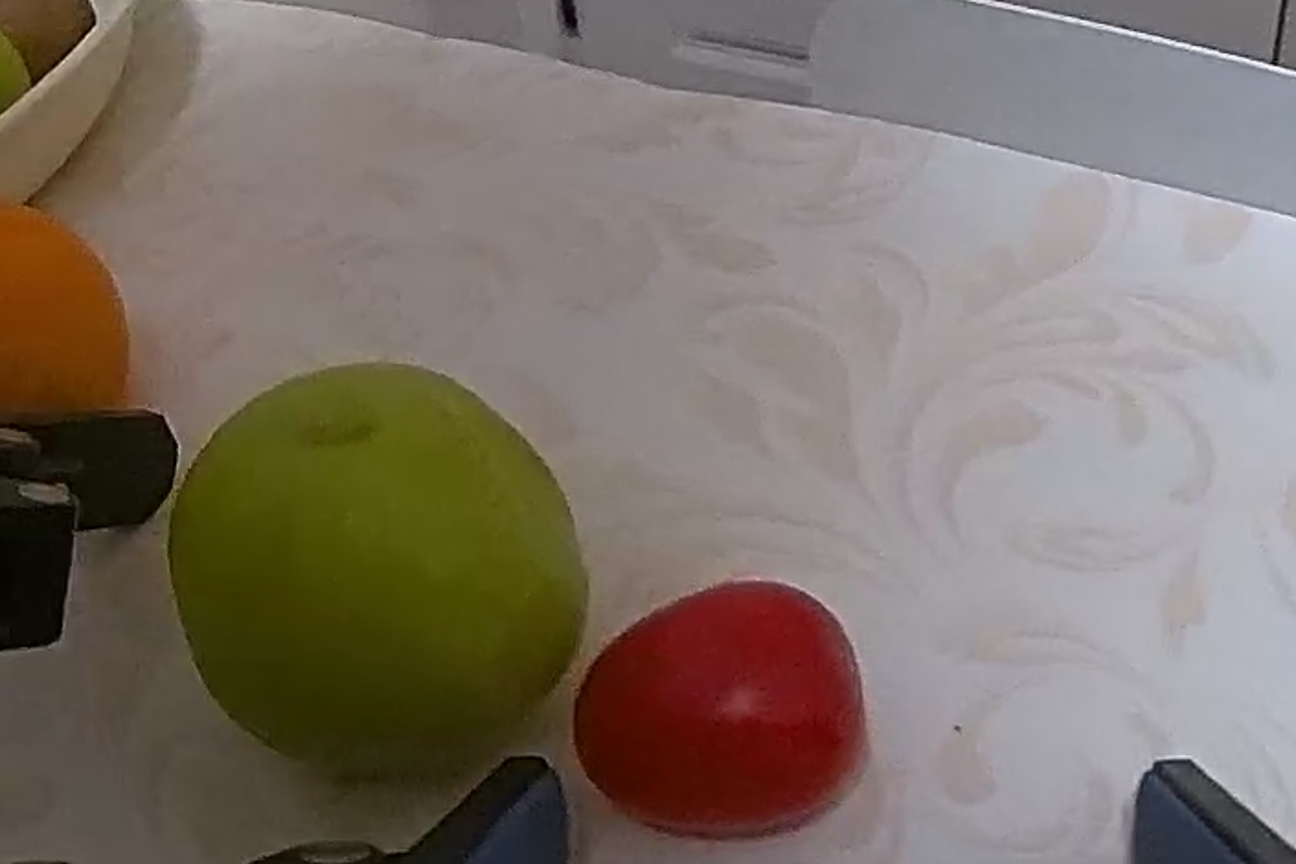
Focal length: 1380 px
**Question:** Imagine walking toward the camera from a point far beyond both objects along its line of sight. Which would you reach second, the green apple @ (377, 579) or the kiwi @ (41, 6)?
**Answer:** the green apple

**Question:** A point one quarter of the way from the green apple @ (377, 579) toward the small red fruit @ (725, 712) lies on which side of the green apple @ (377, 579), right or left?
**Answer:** right

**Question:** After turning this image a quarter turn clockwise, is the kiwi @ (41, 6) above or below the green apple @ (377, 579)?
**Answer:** above

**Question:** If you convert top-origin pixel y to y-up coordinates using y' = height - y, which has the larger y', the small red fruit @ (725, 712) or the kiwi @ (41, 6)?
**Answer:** the kiwi

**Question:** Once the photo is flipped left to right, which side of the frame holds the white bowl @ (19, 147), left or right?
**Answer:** right

